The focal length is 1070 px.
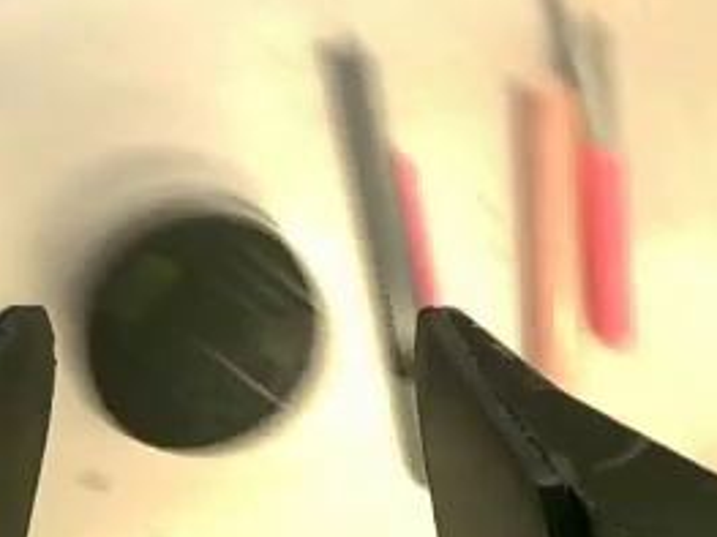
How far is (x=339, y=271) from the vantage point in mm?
290

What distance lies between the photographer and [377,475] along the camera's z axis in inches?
12.34

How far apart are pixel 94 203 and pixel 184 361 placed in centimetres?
4.7

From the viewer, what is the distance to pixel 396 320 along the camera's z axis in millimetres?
295

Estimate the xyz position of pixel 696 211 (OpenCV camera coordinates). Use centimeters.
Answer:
(9.5, -1.6, 30.9)

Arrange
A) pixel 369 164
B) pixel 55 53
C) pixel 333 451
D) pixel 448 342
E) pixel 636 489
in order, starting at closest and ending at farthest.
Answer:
pixel 636 489 → pixel 448 342 → pixel 55 53 → pixel 369 164 → pixel 333 451

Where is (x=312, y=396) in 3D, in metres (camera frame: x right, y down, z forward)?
(-0.013, 0.035, 0.300)

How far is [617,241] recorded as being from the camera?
11.86 inches

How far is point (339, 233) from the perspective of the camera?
11.26 inches

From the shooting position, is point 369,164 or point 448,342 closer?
point 448,342

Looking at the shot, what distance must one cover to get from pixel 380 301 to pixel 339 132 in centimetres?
4.9

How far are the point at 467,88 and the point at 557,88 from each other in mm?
24

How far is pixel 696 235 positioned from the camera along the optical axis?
311mm

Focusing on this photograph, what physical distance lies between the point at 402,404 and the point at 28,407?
0.595ft

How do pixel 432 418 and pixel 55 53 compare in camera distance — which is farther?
pixel 55 53

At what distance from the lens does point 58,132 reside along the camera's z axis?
0.853 ft

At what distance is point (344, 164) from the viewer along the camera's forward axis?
0.918 ft

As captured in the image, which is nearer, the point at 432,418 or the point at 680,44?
the point at 432,418

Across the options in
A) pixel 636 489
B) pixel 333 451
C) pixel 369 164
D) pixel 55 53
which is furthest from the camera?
pixel 333 451

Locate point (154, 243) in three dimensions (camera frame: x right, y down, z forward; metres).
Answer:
(-0.048, -0.006, 0.249)

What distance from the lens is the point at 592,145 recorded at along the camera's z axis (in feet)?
0.953

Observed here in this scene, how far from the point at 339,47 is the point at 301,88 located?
0.014 meters

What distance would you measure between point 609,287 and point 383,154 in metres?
0.076
